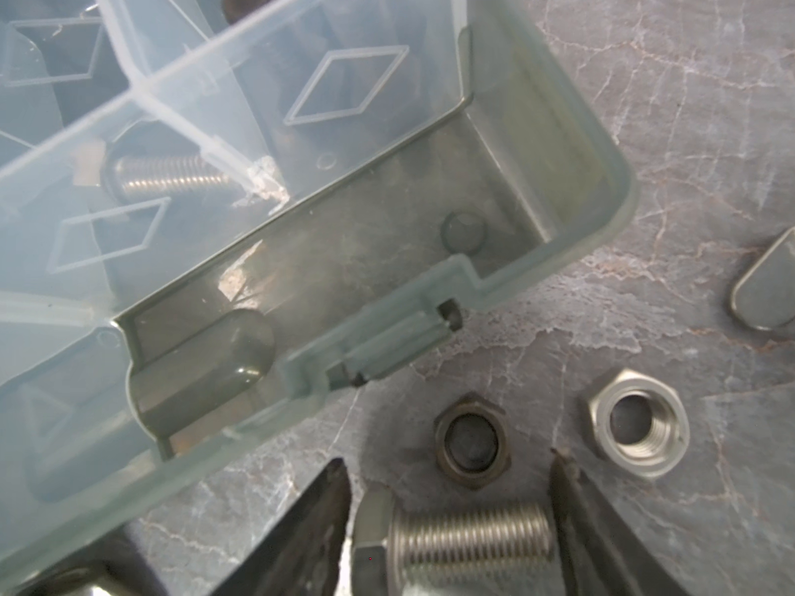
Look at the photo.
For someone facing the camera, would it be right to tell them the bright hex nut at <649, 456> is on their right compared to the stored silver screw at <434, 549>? no
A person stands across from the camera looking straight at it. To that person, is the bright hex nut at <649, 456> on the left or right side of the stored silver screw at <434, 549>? left
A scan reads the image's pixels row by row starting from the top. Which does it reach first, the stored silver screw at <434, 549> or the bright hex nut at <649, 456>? the bright hex nut
